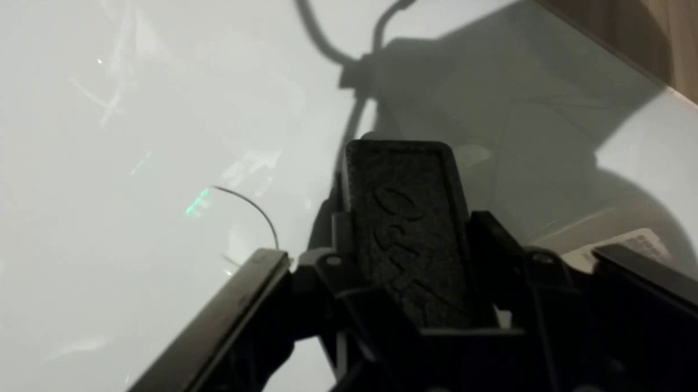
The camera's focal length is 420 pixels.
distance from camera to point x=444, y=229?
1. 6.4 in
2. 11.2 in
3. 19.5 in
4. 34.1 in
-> 1
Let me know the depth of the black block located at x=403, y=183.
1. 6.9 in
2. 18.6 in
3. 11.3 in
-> 1
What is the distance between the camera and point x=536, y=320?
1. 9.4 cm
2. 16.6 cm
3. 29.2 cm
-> 1
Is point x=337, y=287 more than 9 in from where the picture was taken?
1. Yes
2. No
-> 2
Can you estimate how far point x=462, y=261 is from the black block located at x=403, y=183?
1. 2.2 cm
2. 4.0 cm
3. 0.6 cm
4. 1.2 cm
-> 2
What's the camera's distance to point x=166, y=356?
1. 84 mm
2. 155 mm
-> 1
